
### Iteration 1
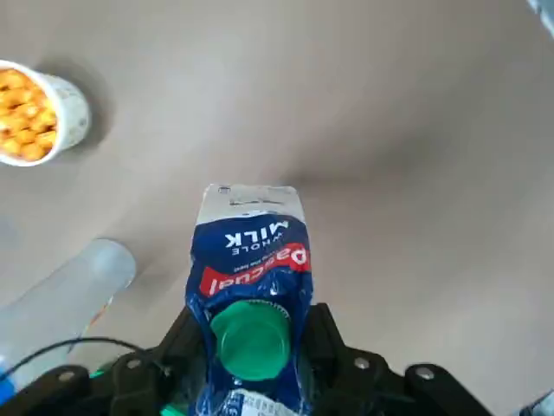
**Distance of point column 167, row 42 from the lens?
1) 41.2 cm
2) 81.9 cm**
1

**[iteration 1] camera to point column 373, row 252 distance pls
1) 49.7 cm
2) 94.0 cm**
1

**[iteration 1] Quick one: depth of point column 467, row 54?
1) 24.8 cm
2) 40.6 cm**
2


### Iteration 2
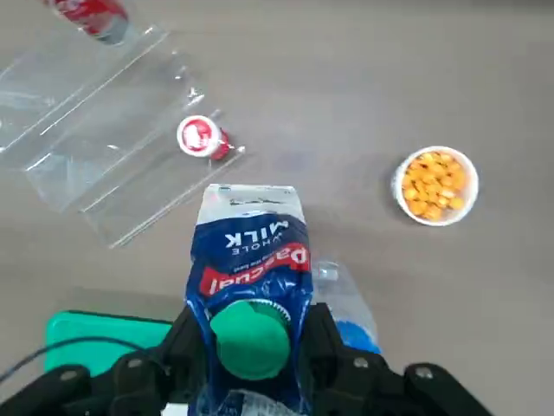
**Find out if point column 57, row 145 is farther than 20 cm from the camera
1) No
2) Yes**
2

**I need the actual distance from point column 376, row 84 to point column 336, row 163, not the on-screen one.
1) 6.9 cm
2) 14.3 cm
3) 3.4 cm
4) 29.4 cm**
2


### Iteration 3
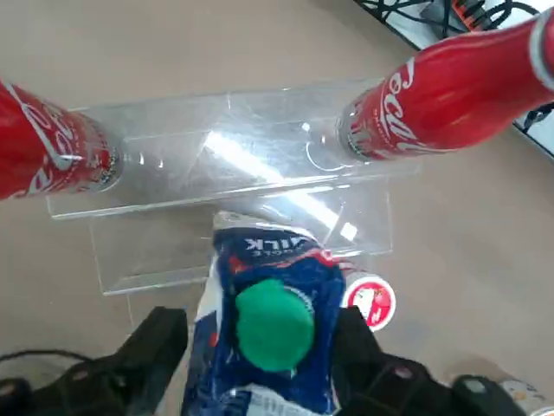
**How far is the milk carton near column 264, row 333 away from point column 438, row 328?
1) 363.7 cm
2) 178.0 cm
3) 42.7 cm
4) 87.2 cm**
3

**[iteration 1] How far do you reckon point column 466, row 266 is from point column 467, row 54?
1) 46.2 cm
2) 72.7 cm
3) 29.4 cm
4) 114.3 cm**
3

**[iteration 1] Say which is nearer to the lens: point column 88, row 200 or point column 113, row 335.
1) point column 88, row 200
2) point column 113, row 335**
1

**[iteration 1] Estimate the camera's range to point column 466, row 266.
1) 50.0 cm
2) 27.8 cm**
1

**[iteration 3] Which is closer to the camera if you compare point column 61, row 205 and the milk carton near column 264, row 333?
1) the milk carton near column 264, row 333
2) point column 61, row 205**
1

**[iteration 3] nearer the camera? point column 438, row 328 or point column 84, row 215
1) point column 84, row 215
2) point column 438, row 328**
1

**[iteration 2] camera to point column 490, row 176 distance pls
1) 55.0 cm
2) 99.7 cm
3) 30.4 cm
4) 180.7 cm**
1

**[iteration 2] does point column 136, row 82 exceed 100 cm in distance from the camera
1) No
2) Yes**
1

